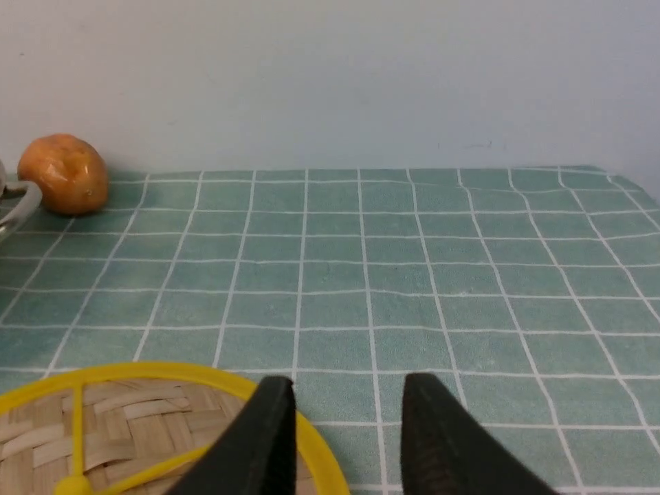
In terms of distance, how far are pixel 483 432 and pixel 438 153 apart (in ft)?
1.607

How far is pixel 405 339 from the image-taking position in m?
0.368

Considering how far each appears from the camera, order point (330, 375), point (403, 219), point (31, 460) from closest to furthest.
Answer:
1. point (31, 460)
2. point (330, 375)
3. point (403, 219)

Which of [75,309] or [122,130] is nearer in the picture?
[75,309]

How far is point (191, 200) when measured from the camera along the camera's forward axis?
52.7 centimetres

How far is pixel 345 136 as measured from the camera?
0.553 m

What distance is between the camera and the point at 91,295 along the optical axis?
1.320ft

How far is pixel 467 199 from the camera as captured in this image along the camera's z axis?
526 mm

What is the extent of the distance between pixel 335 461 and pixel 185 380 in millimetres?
92

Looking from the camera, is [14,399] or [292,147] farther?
[292,147]

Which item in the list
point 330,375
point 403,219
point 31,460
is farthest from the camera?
point 403,219

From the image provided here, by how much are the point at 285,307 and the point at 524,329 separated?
147 mm

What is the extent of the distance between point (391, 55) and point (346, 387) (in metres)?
0.296

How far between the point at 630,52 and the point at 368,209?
0.245 metres

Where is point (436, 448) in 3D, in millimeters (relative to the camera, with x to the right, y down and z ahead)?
(15, 29, 89)

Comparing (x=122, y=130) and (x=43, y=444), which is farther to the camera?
(x=122, y=130)

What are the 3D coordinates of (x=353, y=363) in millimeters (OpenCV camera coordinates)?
(13, 65, 347)

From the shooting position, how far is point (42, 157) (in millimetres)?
459

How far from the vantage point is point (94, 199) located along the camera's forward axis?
0.486m

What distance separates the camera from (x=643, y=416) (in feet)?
1.033

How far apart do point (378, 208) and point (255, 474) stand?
44.0 centimetres

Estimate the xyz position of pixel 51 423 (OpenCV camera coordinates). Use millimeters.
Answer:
(-129, 82, 288)

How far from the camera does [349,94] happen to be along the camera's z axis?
1.740 ft
